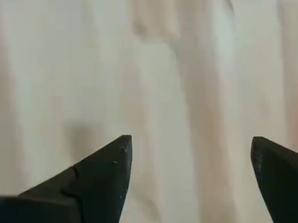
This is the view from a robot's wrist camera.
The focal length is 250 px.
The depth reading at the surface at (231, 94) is 26.7cm.
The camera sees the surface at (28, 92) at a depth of 27.2cm.
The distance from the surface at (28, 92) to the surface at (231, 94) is 21.2cm.
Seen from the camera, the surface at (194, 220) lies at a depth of 28.8cm.
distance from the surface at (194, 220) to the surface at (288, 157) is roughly 23.4cm
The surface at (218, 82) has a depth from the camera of 26.6cm.
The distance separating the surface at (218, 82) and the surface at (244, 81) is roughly 2.8cm.
